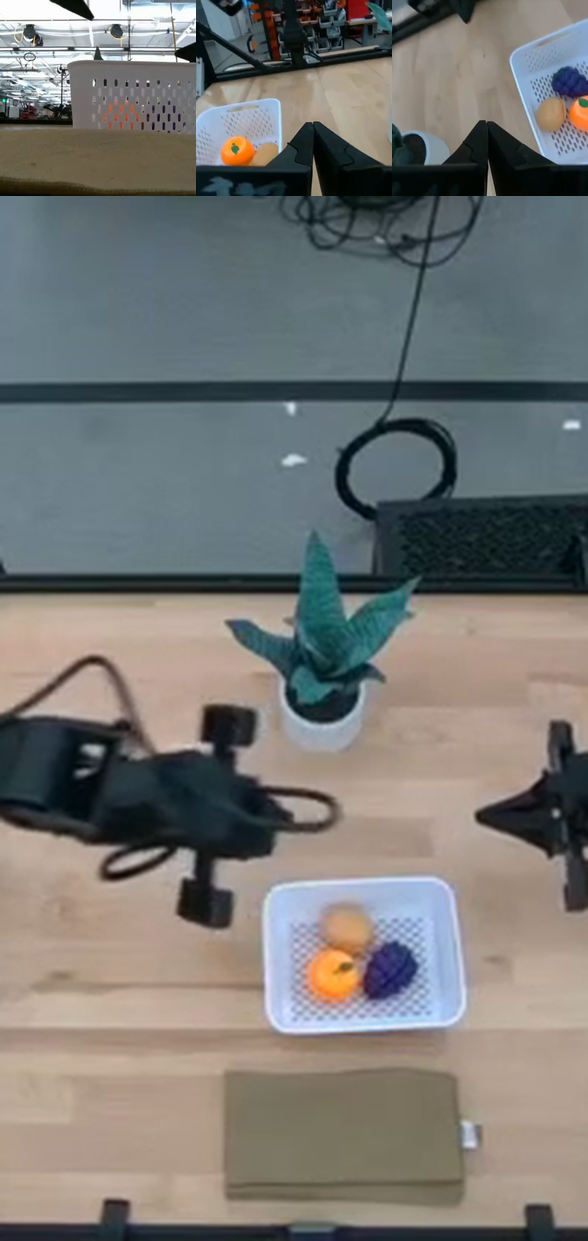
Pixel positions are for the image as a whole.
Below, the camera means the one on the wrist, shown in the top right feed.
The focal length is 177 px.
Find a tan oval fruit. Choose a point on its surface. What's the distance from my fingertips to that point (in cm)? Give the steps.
Where the fingertips would meet: at (488, 130), depth ≈ 11.0 cm
Tan oval fruit: at (551, 114), depth ≈ 28.2 cm
Ahead = object depth - fingertip depth = 28.2 - 11.0 = 17.2 cm
Right of the fingertips ≈ 11.7 cm
Down from the fingertips ≈ 0.4 cm
Total distance = √(ahead² + right² + down²) = √(17.2² + 11.7² + 0.4²) = 20.8 cm
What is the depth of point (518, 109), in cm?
34.0
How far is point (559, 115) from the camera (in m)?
0.28
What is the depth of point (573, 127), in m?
0.29
